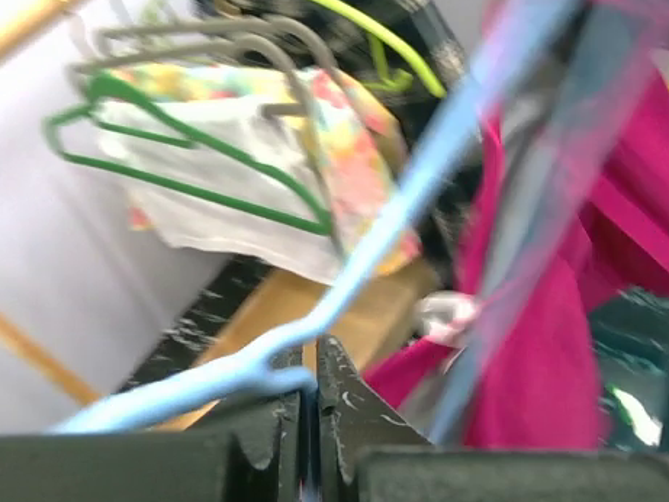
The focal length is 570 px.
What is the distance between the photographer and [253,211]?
0.546 m

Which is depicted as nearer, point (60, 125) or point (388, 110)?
point (388, 110)

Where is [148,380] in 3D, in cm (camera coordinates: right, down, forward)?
(-30.3, 21.2, 90.8)

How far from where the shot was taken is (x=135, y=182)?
0.654 meters

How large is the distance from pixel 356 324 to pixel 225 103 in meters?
0.424

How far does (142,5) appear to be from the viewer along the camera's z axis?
80.0 centimetres

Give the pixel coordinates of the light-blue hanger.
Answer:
[428,179]

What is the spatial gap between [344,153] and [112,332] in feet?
1.916

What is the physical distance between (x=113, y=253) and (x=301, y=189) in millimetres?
476

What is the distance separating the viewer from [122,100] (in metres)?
0.547

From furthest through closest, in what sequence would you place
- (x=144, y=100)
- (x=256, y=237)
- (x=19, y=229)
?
1. (x=19, y=229)
2. (x=256, y=237)
3. (x=144, y=100)

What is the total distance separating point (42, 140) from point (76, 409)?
418 millimetres

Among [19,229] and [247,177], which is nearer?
[247,177]

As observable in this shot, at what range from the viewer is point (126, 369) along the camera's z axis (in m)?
0.925

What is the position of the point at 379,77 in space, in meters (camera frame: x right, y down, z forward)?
(0.043, -0.167, 0.552)

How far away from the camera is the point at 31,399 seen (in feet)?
2.633

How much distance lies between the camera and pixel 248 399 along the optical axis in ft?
0.309

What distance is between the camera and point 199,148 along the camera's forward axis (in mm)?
542
